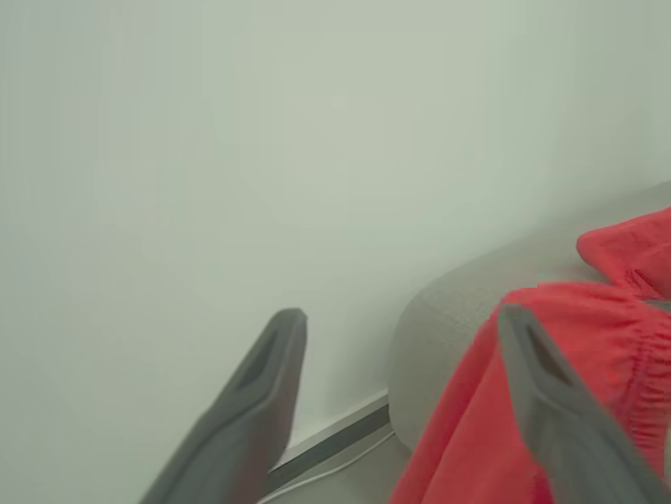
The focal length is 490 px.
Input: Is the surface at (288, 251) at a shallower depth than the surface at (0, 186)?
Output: no
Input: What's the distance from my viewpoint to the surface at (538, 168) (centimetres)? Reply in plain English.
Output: It's about 89.8 centimetres away.
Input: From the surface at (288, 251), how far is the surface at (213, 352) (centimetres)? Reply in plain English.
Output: Estimated: 16.1 centimetres.
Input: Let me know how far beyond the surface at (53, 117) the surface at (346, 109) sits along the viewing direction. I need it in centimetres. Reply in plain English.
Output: Just about 15.7 centimetres.
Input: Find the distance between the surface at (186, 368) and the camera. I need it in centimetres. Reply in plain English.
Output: It's about 62.8 centimetres away.
